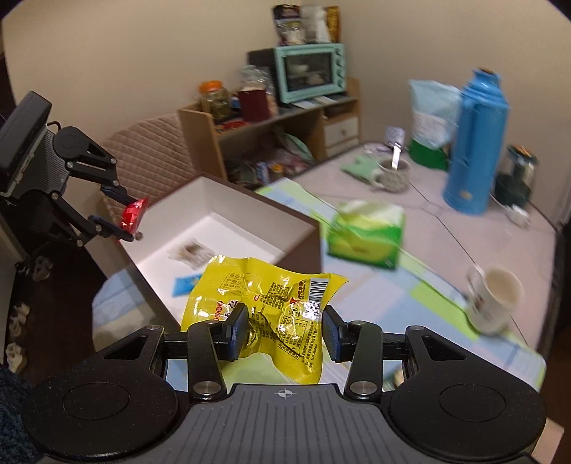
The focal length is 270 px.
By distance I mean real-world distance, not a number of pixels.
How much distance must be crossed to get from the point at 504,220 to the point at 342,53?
3.879ft

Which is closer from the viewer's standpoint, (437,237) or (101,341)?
(101,341)

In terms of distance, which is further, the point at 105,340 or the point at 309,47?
the point at 309,47

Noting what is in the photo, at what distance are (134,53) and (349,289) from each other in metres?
1.318

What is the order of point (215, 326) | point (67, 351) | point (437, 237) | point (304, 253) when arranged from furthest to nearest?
point (67, 351) → point (437, 237) → point (304, 253) → point (215, 326)

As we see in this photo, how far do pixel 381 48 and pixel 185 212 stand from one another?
1.246 metres

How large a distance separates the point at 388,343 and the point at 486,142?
584 millimetres

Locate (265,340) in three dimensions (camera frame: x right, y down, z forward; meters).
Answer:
(-0.011, 0.053, 0.145)

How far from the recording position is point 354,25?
3.356 ft

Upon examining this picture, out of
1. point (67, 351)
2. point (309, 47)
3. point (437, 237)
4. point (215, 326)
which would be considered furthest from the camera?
point (67, 351)

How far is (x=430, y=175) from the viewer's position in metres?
0.695

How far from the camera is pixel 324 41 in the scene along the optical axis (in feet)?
3.593

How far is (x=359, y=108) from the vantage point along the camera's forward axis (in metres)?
1.353

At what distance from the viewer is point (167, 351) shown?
0.087 m

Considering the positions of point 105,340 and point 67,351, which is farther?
point 67,351

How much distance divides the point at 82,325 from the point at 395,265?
1.802 m

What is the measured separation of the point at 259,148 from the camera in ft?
4.834

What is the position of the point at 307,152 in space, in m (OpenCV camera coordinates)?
(0.120, -0.505, 1.359)

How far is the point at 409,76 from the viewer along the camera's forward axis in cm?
100.0

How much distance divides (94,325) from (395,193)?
766 mm

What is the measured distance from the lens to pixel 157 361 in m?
0.071

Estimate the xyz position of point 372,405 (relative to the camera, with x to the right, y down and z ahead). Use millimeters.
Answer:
(20, 36, 50)

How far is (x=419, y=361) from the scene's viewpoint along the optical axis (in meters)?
0.063
